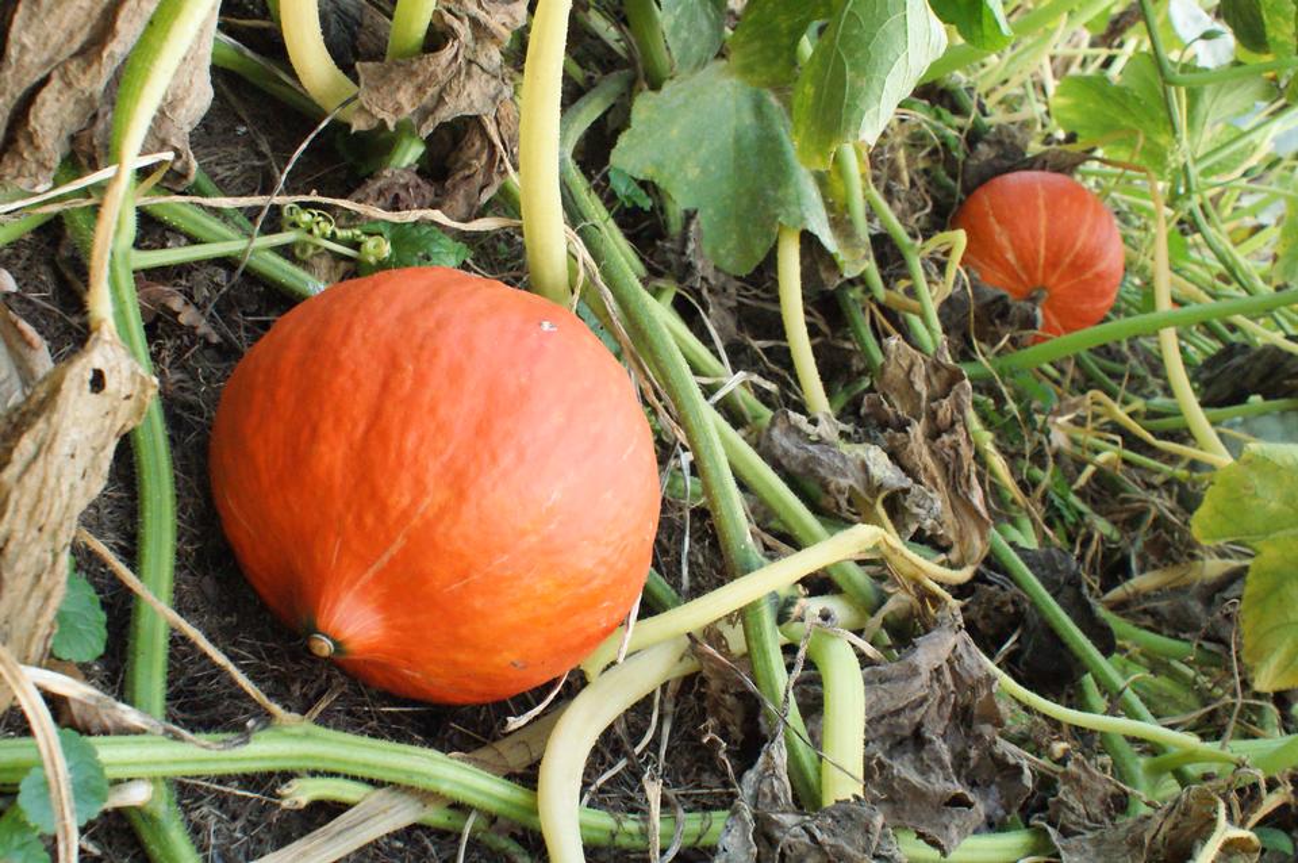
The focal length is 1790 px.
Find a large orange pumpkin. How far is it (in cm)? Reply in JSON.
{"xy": [438, 483], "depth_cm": 82.9}
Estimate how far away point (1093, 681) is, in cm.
113.2
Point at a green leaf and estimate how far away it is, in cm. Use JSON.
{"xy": [724, 162], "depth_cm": 114.5}
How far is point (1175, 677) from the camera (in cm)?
120.6
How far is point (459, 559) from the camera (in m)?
0.831
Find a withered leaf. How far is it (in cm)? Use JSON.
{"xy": [932, 441], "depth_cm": 108.9}
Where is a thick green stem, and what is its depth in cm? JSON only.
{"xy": [707, 467], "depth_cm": 97.3}
